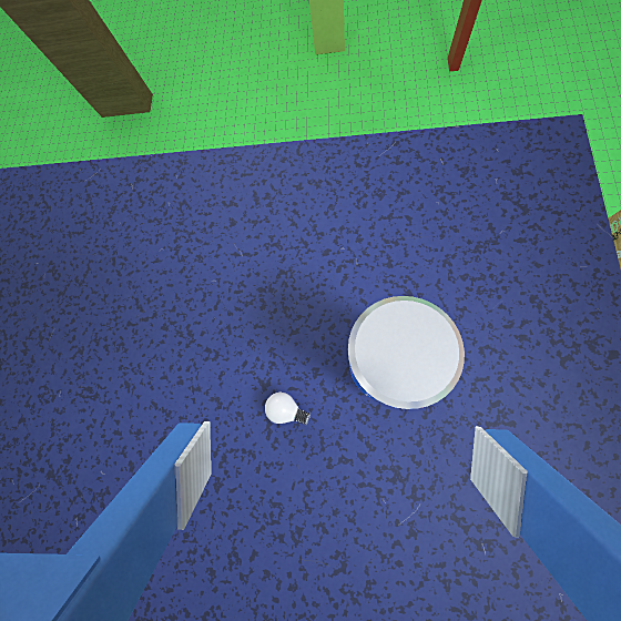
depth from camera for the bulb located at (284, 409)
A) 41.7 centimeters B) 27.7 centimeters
B
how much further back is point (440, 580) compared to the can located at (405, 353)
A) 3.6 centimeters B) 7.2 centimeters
B
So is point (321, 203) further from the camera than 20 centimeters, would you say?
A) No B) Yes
B
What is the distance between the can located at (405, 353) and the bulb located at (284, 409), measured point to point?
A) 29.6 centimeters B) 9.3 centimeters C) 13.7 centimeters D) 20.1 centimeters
C
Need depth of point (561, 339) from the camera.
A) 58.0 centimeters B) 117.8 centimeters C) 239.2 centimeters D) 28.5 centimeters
D
